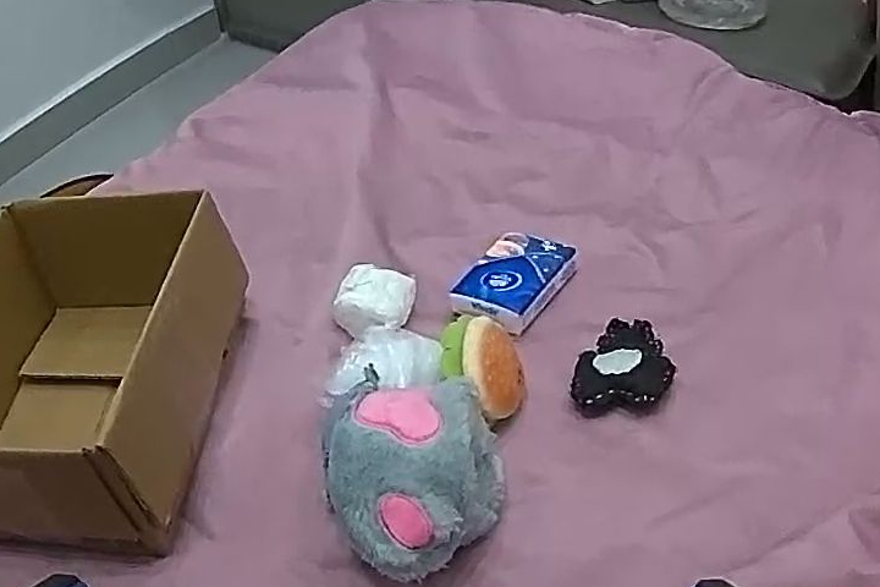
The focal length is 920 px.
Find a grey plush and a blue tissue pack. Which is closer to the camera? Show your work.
Grey plush: pixel (456, 476), depth ≈ 39.3 cm
Blue tissue pack: pixel (517, 272), depth ≈ 54.5 cm
Depths: 39.3 < 54.5
Answer: grey plush
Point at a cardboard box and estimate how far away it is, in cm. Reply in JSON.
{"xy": [49, 410], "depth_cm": 54.5}
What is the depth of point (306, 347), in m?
0.549
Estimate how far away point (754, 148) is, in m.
0.619
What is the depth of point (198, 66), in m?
1.808
